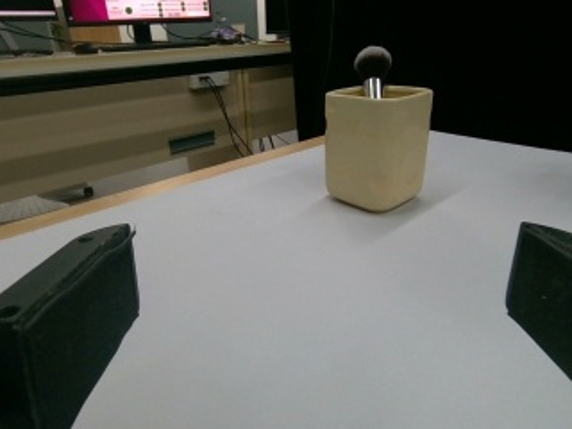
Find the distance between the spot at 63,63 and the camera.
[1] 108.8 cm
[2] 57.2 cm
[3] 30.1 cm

1

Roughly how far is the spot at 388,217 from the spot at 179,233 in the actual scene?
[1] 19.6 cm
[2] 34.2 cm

1

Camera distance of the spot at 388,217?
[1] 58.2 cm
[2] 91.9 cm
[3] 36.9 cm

3

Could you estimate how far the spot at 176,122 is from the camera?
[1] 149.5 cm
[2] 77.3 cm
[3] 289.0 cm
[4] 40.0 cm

1

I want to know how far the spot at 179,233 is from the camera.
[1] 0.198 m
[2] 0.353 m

2

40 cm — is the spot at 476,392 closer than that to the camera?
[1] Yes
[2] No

1

